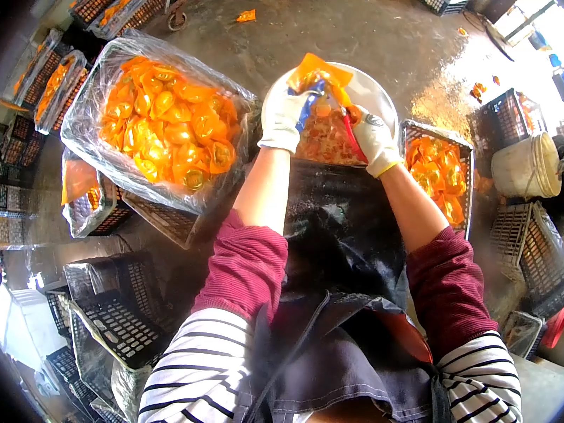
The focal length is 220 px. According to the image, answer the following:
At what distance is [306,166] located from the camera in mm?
351

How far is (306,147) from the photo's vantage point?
25.82 inches

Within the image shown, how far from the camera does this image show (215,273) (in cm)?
22.8

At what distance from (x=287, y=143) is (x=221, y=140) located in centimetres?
23.5

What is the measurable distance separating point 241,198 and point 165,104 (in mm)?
374

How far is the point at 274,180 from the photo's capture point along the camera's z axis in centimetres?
30.8

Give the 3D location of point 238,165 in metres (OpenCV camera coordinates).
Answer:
(-0.103, -0.106, 0.495)

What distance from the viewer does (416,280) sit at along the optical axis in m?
0.237

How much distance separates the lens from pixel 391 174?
303 mm

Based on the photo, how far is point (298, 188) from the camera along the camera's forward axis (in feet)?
1.151

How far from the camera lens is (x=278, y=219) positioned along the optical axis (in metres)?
0.314

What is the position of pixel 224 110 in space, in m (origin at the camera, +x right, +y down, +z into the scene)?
(-0.154, -0.260, 0.510)

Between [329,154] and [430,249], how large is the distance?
1.565ft

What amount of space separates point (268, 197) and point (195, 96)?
35.6 cm

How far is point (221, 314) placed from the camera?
190mm

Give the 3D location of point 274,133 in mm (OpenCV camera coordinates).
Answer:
(-13, -117, 313)
